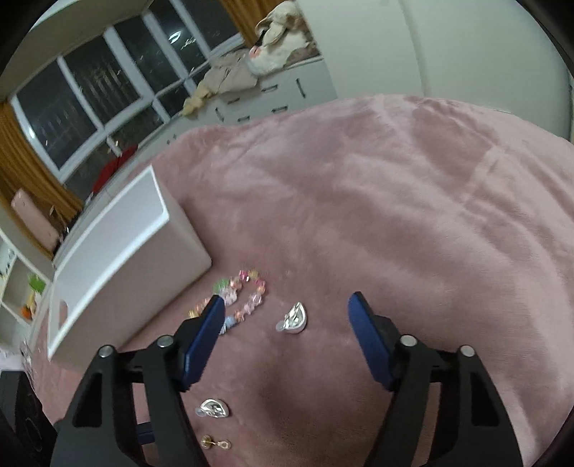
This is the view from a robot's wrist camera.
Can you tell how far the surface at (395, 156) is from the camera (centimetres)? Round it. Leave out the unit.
20

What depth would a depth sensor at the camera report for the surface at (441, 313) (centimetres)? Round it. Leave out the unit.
11

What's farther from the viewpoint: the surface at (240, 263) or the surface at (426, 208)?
surface at (240, 263)

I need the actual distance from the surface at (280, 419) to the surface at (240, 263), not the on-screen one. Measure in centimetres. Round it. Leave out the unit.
15

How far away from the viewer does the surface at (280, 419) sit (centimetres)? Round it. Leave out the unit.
12

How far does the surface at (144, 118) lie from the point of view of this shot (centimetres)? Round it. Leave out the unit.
179

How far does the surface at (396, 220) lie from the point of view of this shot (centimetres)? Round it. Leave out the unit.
15

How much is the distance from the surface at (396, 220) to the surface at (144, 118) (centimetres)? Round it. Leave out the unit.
267

